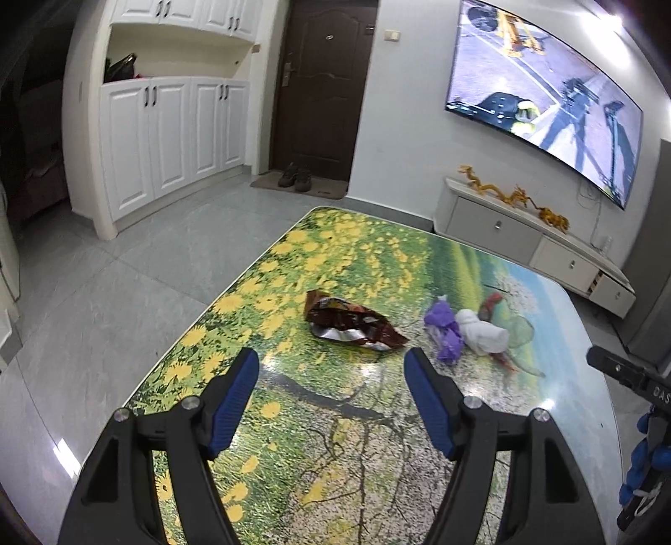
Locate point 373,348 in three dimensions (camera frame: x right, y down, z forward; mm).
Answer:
(41, 64, 243)

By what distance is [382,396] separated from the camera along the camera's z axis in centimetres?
20.2

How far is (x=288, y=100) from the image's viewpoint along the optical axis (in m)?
1.93

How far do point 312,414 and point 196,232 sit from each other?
1.39 metres

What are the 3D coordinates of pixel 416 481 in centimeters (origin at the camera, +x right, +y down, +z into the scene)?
(6.3, 14.8, 14.1)

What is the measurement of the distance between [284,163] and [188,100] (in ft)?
3.94

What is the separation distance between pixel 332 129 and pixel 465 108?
4.072 ft

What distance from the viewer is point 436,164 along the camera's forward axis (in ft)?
4.48

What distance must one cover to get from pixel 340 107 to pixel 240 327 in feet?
7.28

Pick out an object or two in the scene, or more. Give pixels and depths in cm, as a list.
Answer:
- glossy printed table [260, 294]: 28.7 cm
- crumpled brown foil wrapper [352, 325]: 23.8 cm

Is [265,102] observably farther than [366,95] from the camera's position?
Yes

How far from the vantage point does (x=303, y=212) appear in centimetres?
162.2

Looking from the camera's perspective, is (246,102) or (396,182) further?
(246,102)

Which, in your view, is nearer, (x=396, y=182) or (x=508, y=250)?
(x=508, y=250)

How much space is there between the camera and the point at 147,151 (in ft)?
3.77

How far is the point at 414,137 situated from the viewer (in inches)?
51.83

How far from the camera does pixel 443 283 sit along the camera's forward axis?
34.9 cm

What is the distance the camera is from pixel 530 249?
1.16m
